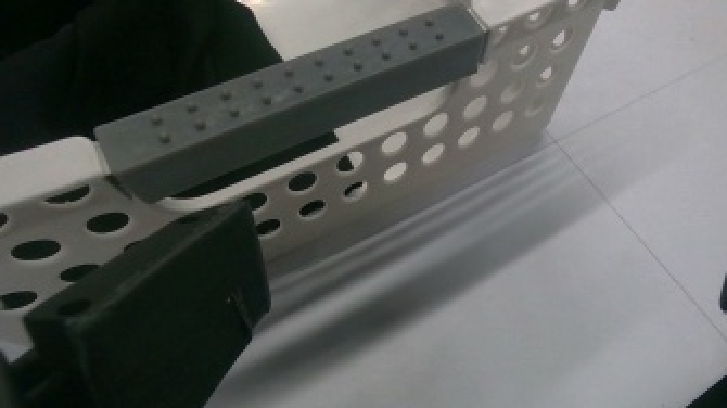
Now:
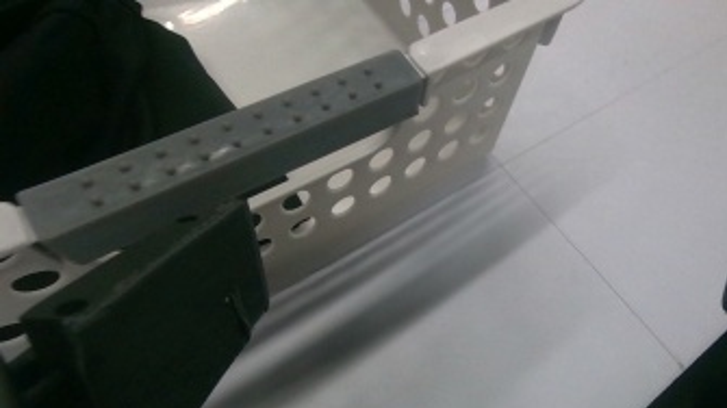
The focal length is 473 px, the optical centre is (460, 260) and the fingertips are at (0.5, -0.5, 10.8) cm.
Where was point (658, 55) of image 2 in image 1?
out of view
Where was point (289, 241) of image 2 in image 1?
[341, 206]
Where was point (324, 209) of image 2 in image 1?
[376, 174]
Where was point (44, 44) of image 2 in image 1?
[123, 3]
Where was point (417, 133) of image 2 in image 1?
[473, 99]
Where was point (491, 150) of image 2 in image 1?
[546, 126]
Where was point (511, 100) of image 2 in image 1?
[569, 72]
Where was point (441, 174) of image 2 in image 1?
[494, 147]
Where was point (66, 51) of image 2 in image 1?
[142, 10]
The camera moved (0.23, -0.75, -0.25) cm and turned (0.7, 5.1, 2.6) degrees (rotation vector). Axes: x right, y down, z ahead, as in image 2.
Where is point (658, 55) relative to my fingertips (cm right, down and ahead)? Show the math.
Same point in image 1: out of view, so can't triangulate
Depth ≈ 24.6 cm
Right of the camera ≈ 10.4 cm
Down from the camera ≈ -10.8 cm
Offset = (right, down, depth) - fingertips = (10.4, -10.8, 24.6) - (0.5, -0.5, 10.8) = (9.9, -10.3, 13.8) cm
If I closed now, would that point be between the fingertips? no
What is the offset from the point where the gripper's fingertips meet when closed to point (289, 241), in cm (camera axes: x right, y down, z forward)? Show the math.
Same point in image 1: (341, 206)
Lens distortion: small
With the camera's turn undone = (341, 206) rotated by (-0.7, -5.1, -2.6) degrees = (293, 217)
Parallax in y = 217 - 241 = -24 px
Pixels from centre = 217 - 260 = -43 px
Depth = (focal length · move down - pixels from centre · move ahead) / parallax = (473 · (-0.75) - (-43) · (-0.25)) / (-24) = (-354.75 - 10.75) / (-24) = -365.5 / (-24) = 15.2 cm
Right of the camera = (x - centre x) · depth / focal length = (289 - 460) · 15.2 / 473 = -5.5 cm
Down from the camera = (y - centre y) · depth / focal length = (241 - 260) · 15.2 / 473 = -0.6 cm
Offset = (right, down, depth) - fingertips = (-5.5, -0.6, 15.2) - (0.5, -0.5, 10.8) = (-6.0, -0.1, 4.4) cm
If I closed now, would that point be between the fingertips? no
